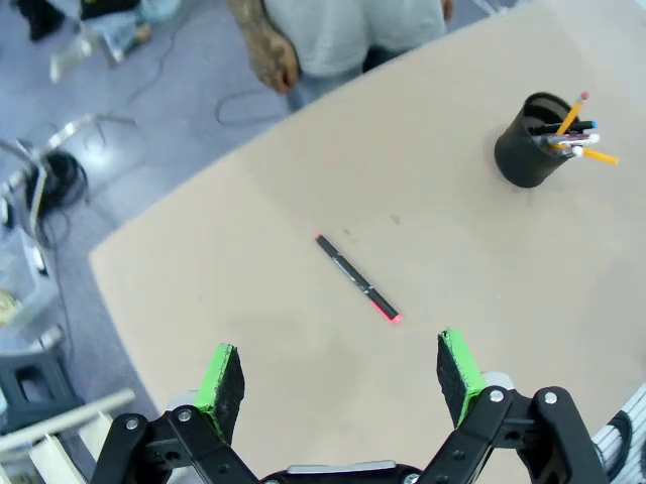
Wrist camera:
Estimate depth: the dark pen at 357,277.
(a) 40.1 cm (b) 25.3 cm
(a)
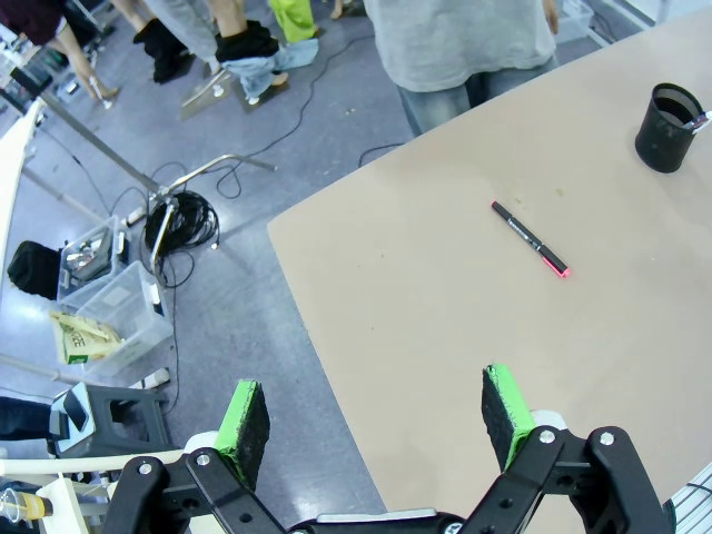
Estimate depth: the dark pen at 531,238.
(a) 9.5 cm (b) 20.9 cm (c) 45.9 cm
(c)
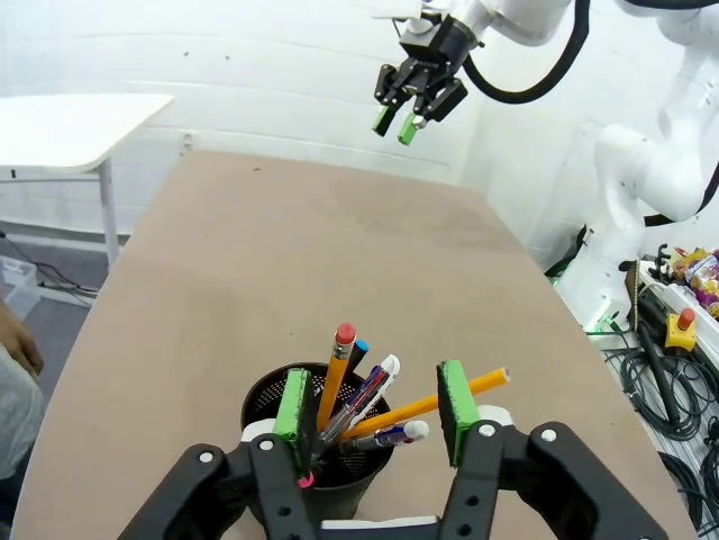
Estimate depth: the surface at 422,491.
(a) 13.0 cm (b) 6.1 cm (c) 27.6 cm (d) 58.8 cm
(c)
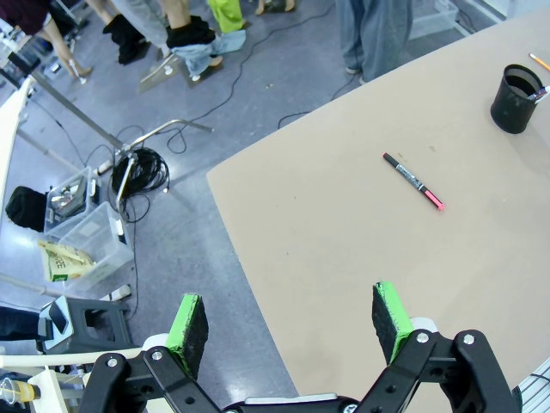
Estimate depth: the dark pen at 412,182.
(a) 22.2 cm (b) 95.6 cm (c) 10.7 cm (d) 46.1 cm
(d)
